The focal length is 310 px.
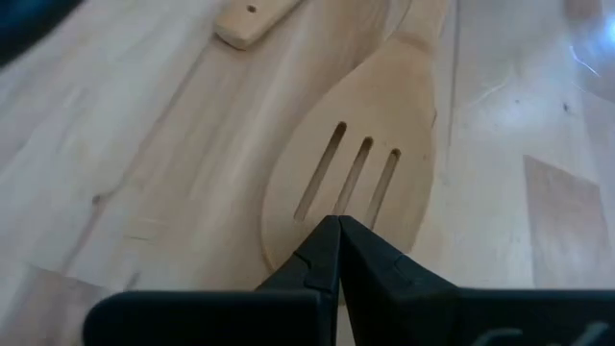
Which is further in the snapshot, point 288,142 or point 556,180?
point 556,180

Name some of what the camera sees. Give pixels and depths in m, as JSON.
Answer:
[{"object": "slotted wooden spatula", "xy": [355, 187], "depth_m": 0.118}]

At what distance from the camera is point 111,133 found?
104 mm

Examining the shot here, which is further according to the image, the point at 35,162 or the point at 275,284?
the point at 35,162

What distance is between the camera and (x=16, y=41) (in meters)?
0.11

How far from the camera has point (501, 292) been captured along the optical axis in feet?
0.12

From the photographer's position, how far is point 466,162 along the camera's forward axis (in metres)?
0.14

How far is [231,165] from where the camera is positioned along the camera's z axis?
11.0 centimetres

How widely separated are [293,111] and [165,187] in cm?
5.6

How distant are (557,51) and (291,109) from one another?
18.8 cm

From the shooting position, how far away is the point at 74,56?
11.2 centimetres

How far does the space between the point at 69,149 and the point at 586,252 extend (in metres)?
0.21

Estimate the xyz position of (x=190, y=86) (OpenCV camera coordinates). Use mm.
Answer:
(-46, -34, 119)

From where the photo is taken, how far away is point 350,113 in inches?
5.17

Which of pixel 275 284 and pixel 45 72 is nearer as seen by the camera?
pixel 275 284

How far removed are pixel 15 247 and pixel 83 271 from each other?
19mm

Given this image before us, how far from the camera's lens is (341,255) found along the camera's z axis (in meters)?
0.09

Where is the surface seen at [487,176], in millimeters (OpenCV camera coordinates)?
(80, 0, 140)
